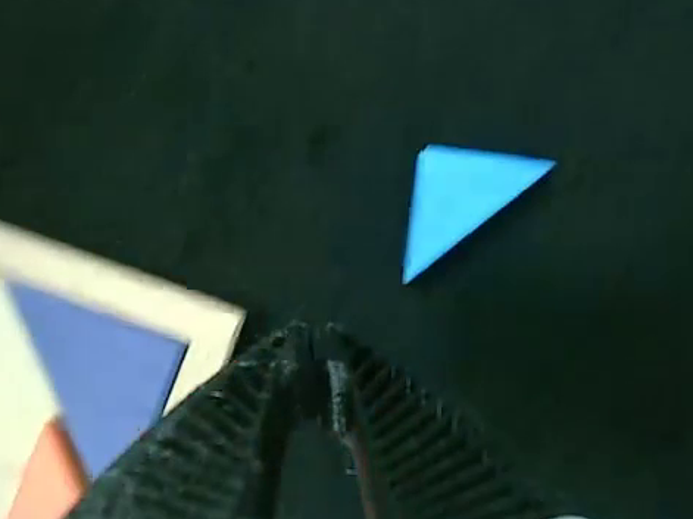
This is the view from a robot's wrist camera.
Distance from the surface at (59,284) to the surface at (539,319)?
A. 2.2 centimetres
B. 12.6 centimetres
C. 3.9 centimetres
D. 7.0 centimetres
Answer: B
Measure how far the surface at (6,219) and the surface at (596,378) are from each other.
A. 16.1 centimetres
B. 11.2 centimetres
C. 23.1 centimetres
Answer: A
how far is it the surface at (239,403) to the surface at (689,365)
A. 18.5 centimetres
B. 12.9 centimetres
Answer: B
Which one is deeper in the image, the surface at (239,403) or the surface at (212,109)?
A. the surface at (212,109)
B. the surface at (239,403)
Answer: A
